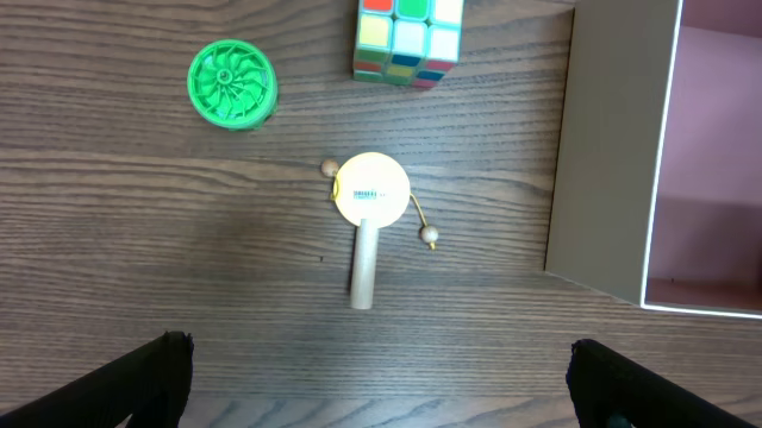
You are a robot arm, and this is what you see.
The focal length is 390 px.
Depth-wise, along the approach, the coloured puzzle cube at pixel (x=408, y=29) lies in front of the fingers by 15.6 cm.
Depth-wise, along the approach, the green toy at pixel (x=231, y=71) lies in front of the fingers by 16.9 cm.
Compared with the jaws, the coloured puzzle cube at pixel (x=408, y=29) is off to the right.
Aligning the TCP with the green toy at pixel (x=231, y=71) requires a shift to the left.
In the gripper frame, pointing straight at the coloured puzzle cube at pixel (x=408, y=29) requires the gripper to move up.
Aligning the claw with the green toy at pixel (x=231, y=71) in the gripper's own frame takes 8.8 cm left and 4.8 cm up.
